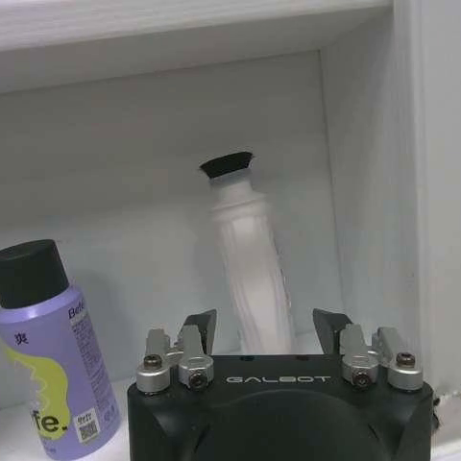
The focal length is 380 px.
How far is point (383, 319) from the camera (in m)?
0.23
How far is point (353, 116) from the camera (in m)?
0.22
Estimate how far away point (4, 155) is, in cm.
23.5
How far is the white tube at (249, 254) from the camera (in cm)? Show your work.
Actual span ≈ 3.2 cm
Opposite edges: (223, 261), (276, 249)
Span in pixels = √((276 - 223)² + (261 - 249)²) = 54 px
Depth = focal length × actual span / span in pixels = 380 × 3.2 / 54 = 22.5 cm
